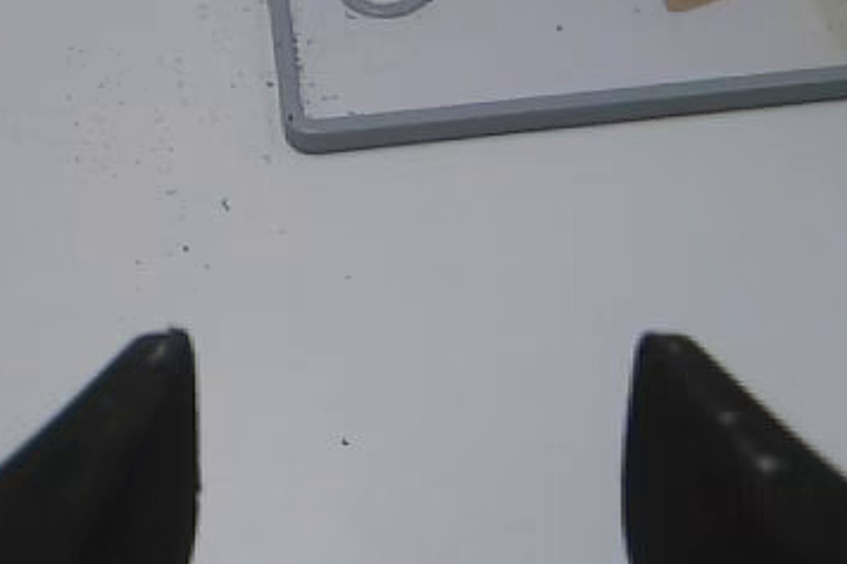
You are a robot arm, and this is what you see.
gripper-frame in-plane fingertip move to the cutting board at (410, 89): right: 0.3 centimetres and down: 7.5 centimetres
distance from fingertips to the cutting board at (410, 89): 32.5 centimetres
